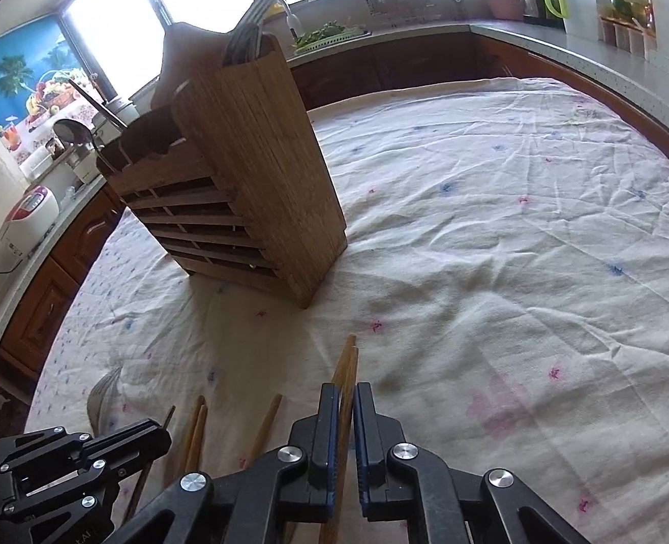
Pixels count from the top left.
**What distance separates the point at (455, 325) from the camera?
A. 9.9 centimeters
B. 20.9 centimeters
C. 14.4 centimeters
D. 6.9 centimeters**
C. 14.4 centimeters

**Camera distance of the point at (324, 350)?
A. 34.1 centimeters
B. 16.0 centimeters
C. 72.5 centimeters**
B. 16.0 centimeters

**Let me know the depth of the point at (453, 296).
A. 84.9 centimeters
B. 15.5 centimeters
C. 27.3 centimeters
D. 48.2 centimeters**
B. 15.5 centimeters

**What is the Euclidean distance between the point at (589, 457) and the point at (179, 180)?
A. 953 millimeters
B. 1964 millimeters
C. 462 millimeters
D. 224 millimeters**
D. 224 millimeters

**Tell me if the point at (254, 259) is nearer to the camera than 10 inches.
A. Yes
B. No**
A. Yes

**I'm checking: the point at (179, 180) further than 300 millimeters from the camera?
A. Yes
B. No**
B. No

